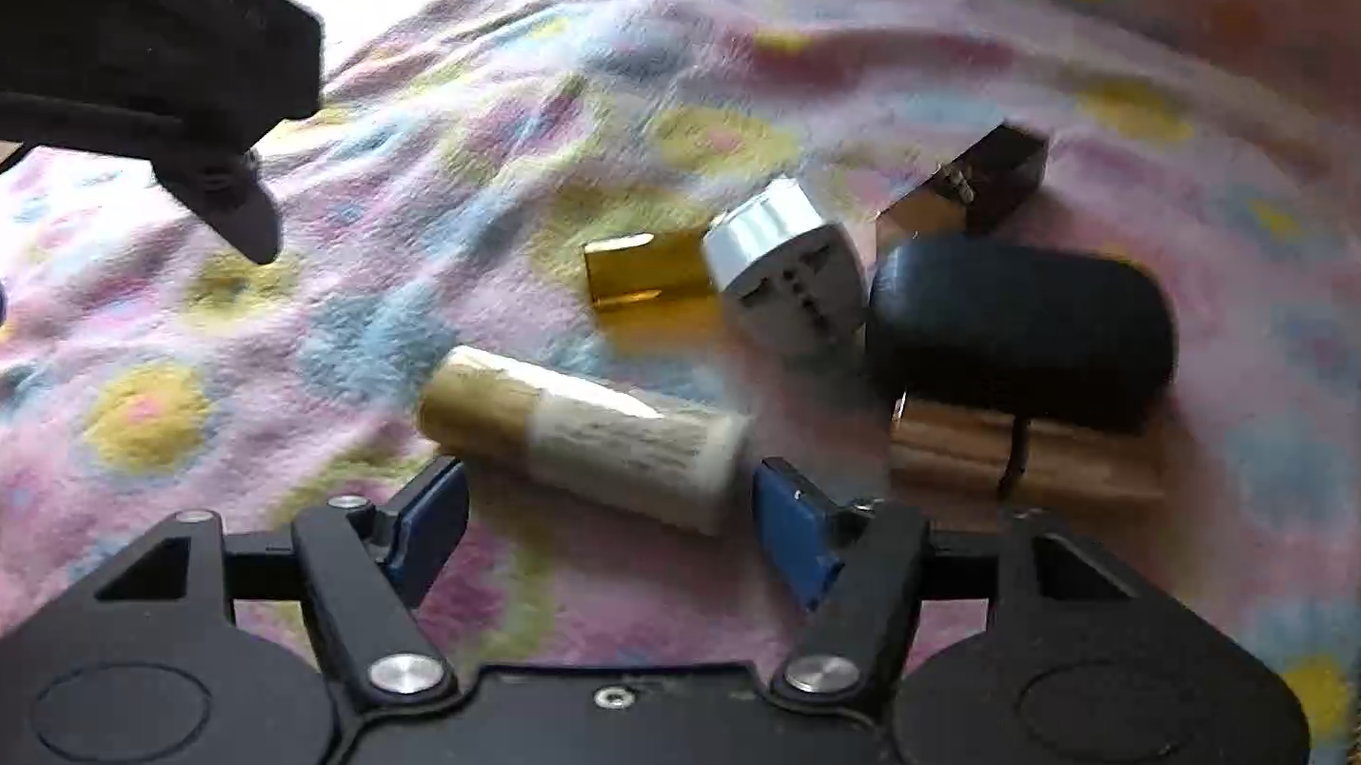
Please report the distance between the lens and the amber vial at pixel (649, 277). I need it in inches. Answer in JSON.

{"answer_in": 8.3}

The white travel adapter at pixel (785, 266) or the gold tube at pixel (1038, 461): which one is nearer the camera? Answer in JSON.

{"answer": "gold tube"}

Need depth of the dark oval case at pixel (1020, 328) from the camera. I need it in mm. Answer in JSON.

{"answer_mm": 150}

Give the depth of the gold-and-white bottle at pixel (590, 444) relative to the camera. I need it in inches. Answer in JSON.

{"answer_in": 6.3}

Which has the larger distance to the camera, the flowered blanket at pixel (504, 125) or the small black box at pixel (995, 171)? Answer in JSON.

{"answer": "flowered blanket"}

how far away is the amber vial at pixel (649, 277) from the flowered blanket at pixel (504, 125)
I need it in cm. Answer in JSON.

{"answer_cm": 11.3}

